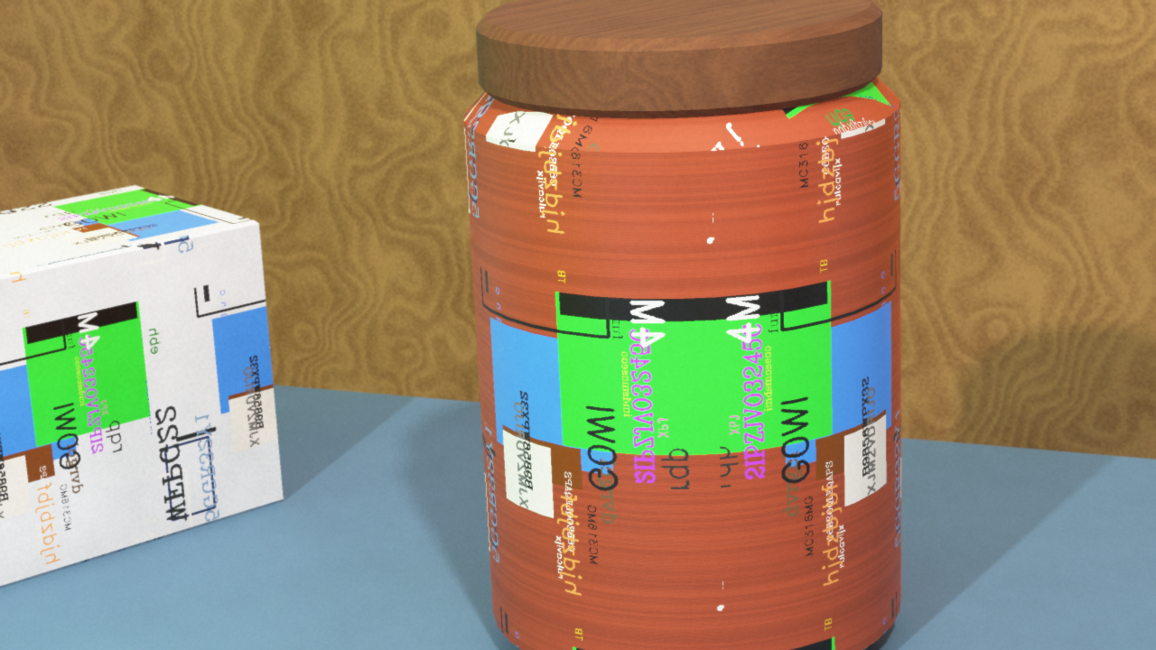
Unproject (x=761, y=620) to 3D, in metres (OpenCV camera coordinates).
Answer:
(0.036, 0.058, 0.422)

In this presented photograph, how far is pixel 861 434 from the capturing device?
0.425 metres

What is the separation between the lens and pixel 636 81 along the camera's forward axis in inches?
15.57

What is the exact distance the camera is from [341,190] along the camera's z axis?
33.82 inches

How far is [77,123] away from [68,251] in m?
0.404

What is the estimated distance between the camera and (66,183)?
2.974 ft

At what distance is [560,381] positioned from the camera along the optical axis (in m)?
0.416

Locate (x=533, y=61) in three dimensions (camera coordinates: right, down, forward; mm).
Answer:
(-8, -49, 405)

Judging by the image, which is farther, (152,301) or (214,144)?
(214,144)

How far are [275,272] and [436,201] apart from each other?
8.2 cm

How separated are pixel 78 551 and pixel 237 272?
77mm

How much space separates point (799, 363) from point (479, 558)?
0.416 ft

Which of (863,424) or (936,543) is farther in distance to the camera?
(936,543)

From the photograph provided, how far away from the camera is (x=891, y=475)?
439 mm

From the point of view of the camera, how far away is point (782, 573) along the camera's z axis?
421 mm

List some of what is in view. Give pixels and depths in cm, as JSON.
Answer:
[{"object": "jar", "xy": [688, 322], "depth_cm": 40.4}]

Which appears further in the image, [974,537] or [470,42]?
[470,42]

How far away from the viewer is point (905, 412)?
2.618 feet
